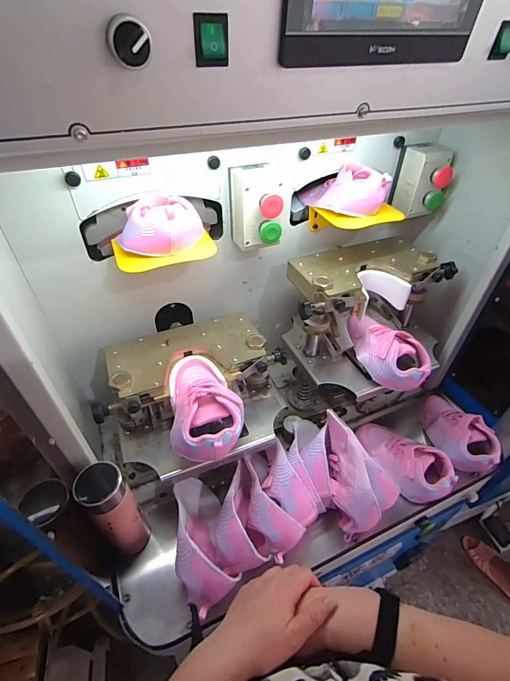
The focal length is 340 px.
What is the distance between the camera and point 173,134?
0.30m

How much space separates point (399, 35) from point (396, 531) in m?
0.80

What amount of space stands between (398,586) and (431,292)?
1107 mm

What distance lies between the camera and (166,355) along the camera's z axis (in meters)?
0.63

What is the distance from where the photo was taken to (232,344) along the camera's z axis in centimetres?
65.1

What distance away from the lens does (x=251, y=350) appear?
64.1cm

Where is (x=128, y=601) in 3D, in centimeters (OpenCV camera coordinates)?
(-21.0, 43.3, 57.4)

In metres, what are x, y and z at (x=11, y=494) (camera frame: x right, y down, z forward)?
(-0.394, 0.249, 0.558)

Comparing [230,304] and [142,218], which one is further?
[230,304]

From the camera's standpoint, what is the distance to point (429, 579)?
128.4 centimetres

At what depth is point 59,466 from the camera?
0.49 metres

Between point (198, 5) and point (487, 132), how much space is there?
61.2cm

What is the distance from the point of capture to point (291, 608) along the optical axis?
14.87 inches

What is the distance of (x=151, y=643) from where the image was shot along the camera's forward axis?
53.3 centimetres

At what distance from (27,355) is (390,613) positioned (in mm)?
483

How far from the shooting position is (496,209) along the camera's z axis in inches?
25.36

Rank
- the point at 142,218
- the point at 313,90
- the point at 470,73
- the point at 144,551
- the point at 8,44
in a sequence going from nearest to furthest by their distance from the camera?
the point at 8,44, the point at 313,90, the point at 470,73, the point at 142,218, the point at 144,551

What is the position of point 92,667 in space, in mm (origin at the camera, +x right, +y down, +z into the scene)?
(-490, 983, 1038)

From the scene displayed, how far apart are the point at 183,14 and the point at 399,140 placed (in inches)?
22.56

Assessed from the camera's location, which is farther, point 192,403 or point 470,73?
point 192,403

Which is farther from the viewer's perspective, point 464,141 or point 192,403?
point 464,141

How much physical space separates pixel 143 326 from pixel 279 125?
0.48 metres

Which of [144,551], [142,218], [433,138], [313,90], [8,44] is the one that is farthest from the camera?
[433,138]
